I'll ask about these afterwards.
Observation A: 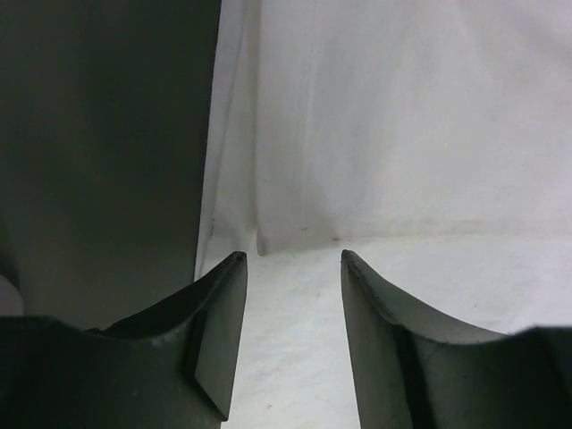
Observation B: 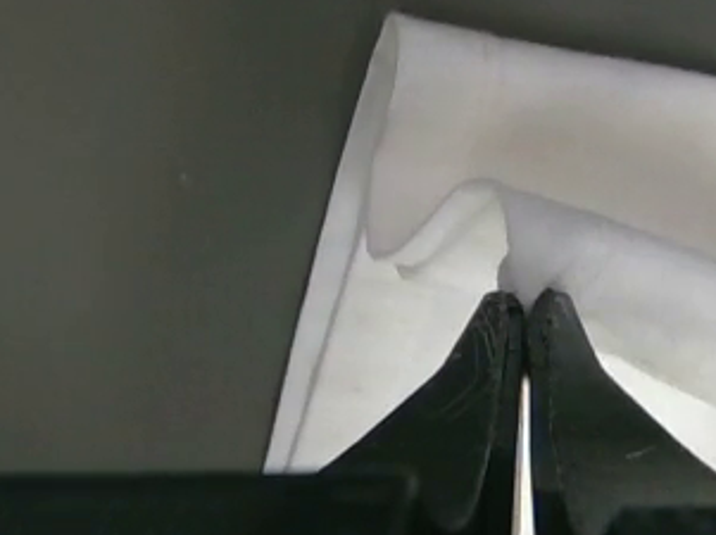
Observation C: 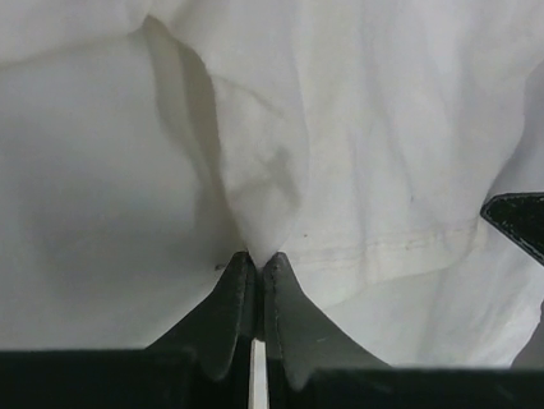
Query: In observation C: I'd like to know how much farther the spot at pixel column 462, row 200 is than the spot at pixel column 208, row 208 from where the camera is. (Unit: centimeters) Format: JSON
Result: {"value_cm": 8.1}
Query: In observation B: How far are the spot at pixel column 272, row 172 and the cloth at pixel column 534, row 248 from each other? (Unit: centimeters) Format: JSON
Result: {"value_cm": 6.1}
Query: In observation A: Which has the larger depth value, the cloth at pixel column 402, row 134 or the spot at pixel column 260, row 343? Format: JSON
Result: {"value": "spot at pixel column 260, row 343"}
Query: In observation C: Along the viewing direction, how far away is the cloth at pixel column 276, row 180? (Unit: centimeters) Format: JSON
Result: {"value_cm": 14.8}
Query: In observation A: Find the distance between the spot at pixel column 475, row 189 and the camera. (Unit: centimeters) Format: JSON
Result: {"value_cm": 16.4}
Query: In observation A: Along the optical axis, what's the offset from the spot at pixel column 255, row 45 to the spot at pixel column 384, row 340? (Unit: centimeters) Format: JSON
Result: {"value_cm": -4.1}
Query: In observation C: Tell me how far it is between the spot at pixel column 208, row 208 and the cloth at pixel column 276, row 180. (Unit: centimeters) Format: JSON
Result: {"value_cm": 2.2}
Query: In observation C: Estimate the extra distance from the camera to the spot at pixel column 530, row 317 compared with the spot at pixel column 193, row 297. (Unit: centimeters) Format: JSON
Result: {"value_cm": 15.8}
